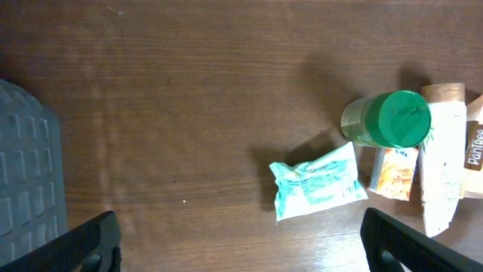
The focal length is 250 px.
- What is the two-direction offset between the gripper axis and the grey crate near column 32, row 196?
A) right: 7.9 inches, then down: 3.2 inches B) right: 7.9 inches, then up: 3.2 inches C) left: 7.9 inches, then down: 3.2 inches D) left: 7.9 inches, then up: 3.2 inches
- C) left: 7.9 inches, then down: 3.2 inches
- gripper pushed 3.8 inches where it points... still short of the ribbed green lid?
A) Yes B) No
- A) Yes
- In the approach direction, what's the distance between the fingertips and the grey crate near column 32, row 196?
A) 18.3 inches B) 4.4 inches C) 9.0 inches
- B) 4.4 inches
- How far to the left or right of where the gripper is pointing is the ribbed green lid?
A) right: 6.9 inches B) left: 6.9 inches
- A) right: 6.9 inches
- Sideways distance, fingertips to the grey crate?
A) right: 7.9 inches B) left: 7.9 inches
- B) left: 7.9 inches
